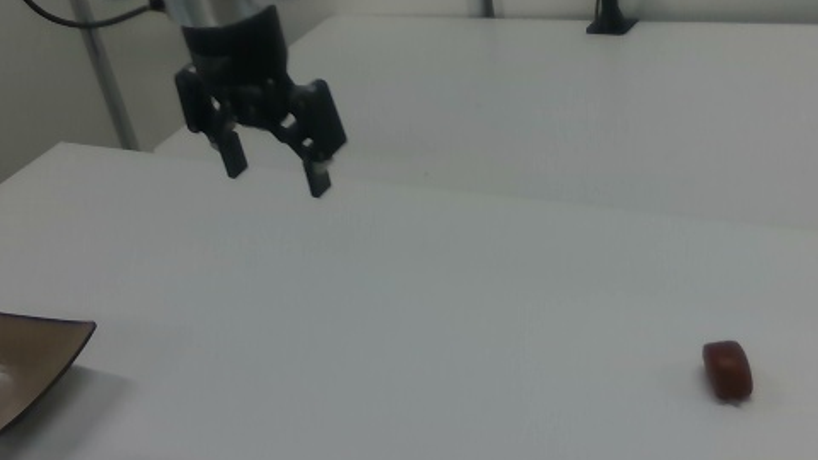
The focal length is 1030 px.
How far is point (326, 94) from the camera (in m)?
0.807
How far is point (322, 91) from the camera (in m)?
0.803
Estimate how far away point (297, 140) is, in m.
0.826
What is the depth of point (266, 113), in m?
0.819
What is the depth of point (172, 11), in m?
0.761
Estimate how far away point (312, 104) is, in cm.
79.5
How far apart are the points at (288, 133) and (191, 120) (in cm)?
10.8
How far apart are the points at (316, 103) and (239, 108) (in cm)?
7.7
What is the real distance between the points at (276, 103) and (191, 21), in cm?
9.5
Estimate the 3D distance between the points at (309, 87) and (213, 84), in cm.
7.3
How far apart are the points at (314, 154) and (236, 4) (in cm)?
14.1
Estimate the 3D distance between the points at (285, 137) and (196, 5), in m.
0.129
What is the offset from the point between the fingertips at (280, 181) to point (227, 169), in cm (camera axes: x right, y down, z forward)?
-4.7, -1.1, 1.0
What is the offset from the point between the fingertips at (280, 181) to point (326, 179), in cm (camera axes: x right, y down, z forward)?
4.2, 0.1, -4.0
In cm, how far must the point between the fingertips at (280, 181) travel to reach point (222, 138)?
6.1
